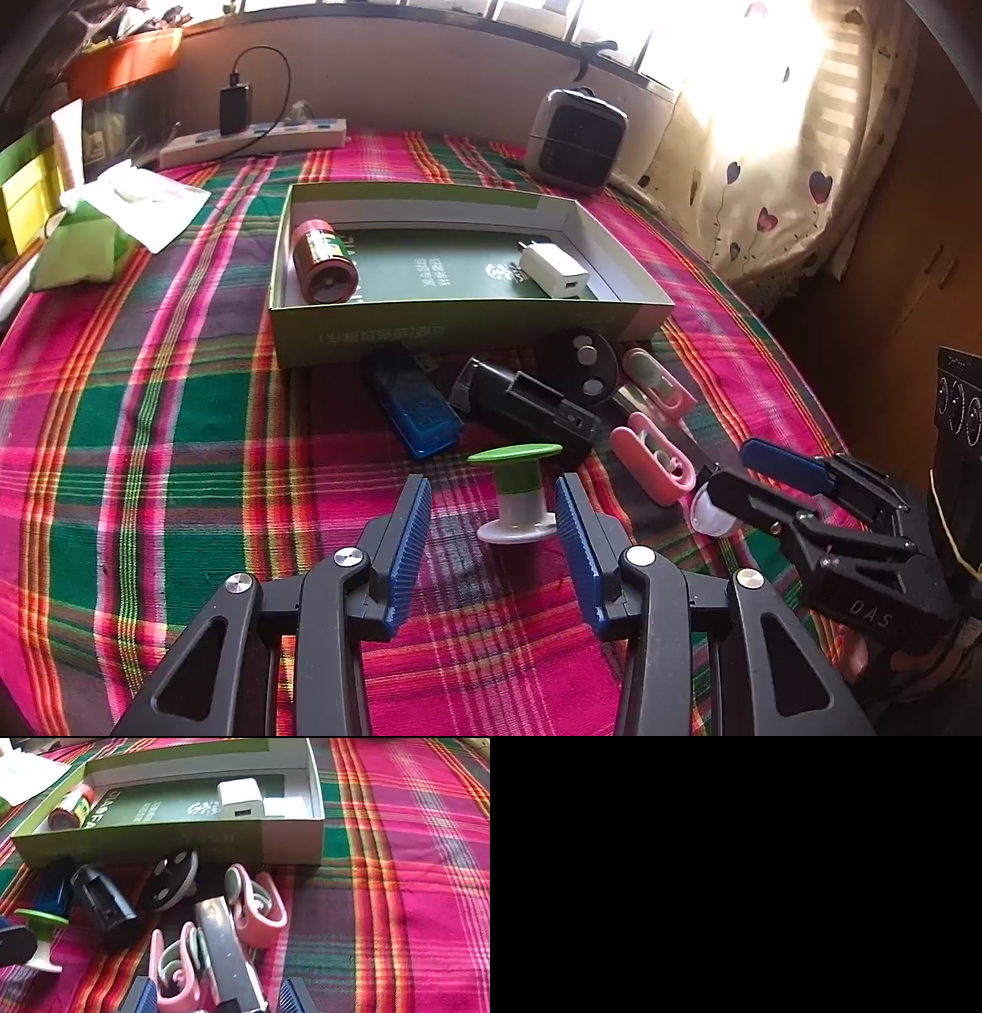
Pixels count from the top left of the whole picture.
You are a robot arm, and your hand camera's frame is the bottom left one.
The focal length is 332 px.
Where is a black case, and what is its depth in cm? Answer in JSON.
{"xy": [105, 910], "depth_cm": 18.0}
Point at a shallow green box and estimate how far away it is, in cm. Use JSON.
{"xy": [289, 834], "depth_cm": 19.3}
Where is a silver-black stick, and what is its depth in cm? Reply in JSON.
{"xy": [232, 966], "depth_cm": 15.5}
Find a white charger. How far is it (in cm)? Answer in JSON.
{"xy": [241, 795], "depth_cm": 24.0}
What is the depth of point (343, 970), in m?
0.153
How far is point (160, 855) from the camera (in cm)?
22.2
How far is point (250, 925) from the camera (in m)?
0.158
